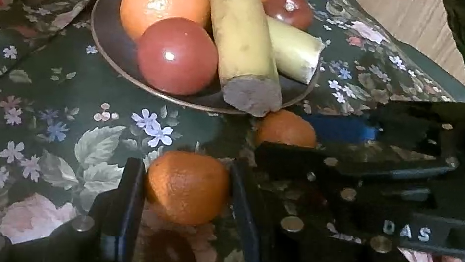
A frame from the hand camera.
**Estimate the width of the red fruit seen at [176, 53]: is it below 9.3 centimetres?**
yes

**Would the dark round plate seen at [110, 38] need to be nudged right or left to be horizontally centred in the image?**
right

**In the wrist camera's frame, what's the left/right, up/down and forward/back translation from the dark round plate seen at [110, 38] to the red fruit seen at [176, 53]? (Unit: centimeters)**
5.0 centimetres right, 1.9 centimetres down, 5.2 centimetres back

